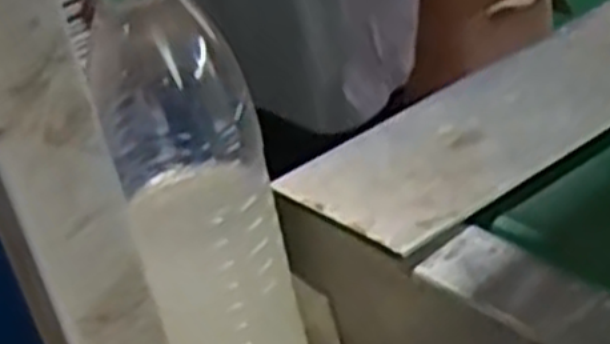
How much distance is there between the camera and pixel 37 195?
0.37 m

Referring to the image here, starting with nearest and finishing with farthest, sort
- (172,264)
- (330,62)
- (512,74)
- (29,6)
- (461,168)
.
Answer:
(29,6), (172,264), (461,168), (512,74), (330,62)

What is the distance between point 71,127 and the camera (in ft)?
1.19

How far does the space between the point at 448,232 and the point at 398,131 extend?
0.09 metres

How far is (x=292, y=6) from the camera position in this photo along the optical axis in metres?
1.20

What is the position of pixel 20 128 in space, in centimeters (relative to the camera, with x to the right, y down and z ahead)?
(-9.7, -1.5, 35.3)

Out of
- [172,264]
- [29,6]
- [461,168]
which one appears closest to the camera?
[29,6]

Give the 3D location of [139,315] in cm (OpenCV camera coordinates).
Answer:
(-6.7, 5.8, 41.2)

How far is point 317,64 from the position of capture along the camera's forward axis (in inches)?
48.32

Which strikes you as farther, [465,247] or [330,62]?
[330,62]

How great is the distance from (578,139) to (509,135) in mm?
33

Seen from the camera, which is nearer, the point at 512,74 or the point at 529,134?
the point at 529,134

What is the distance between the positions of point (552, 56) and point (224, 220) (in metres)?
0.22

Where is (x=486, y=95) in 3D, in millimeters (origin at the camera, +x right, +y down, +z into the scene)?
(91, -38, 505)

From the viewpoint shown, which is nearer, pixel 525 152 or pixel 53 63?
pixel 53 63

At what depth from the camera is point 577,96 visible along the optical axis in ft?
1.60

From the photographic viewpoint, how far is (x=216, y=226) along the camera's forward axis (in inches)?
15.75

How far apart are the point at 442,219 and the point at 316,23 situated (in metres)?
0.80

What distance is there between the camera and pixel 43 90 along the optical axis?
351 mm

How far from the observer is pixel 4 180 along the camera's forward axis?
35.9 centimetres

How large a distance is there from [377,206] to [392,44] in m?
0.79

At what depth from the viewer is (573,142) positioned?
0.46 metres

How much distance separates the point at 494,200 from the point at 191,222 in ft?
0.42
